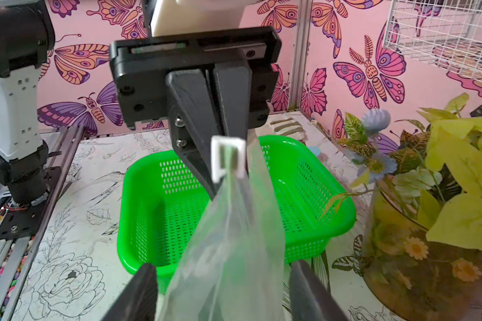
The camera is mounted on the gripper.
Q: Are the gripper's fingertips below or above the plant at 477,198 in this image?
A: below
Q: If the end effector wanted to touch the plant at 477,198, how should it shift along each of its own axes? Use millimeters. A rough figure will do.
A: right 227 millimetres, down 82 millimetres, forward 133 millimetres
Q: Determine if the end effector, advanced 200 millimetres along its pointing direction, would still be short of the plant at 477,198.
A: nope
